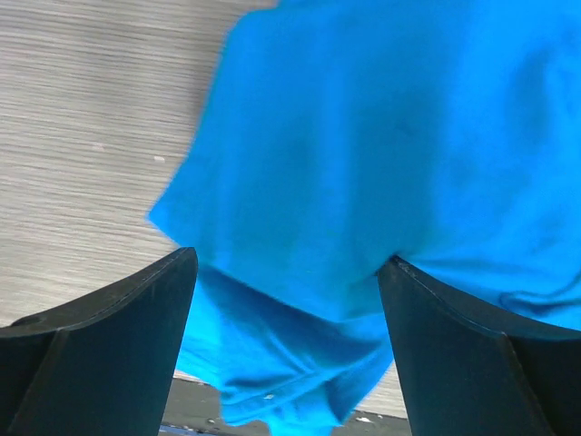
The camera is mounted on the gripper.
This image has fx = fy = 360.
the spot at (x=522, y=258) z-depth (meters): 0.13
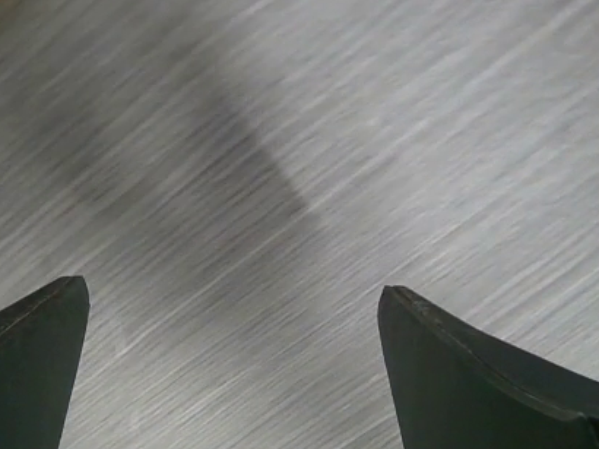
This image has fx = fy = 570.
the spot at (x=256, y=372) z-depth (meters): 0.20
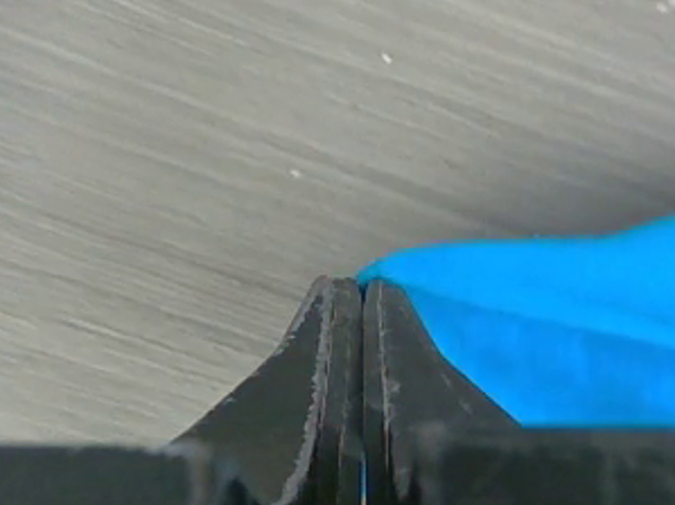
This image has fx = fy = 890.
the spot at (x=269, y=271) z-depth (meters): 0.42
